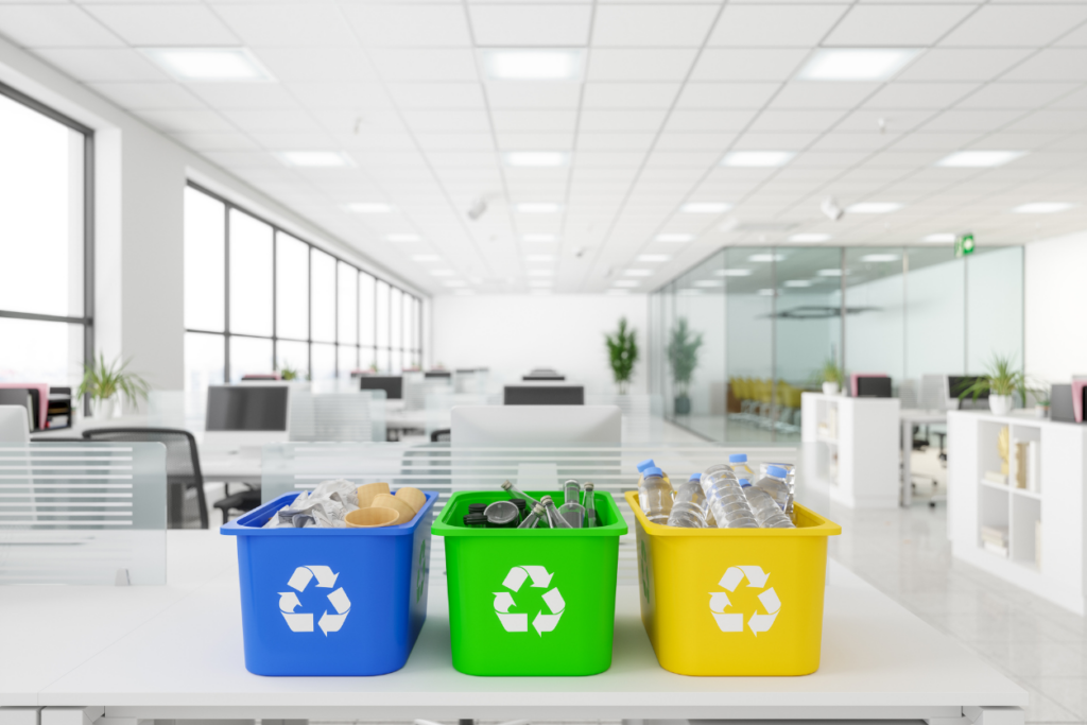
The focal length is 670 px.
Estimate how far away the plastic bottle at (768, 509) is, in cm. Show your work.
Edge pixels: (744, 486), (780, 527)
Physical span ≈ 8.6 cm
Span in pixels = √((780 - 744)² + (527 - 486)²) = 55 px
Depth = focal length × physical span / span in pixels = 670 × 8.6 / 55 = 104.8 cm
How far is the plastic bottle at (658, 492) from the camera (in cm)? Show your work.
Edge pixels: (655, 466), (655, 523)
Physical span ≈ 9.7 cm
Span in pixels = 523 - 466 = 57 px
Depth = focal length × physical span / span in pixels = 670 × 9.7 / 57 = 114.0 cm
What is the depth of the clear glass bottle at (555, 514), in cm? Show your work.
Edge pixels: (544, 495), (568, 528)
Physical span ≈ 6.2 cm
Span in pixels = √((568 - 544)² + (528 - 495)²) = 41 px
Depth = focal length × physical span / span in pixels = 670 × 6.2 / 41 = 101.3 cm
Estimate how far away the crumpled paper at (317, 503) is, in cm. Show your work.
Edge pixels: (265, 526), (356, 486)
Physical span ≈ 15.3 cm
Span in pixels = √((356 - 265)² + (526 - 486)²) = 99 px
Depth = focal length × physical span / span in pixels = 670 × 15.3 / 99 = 103.5 cm
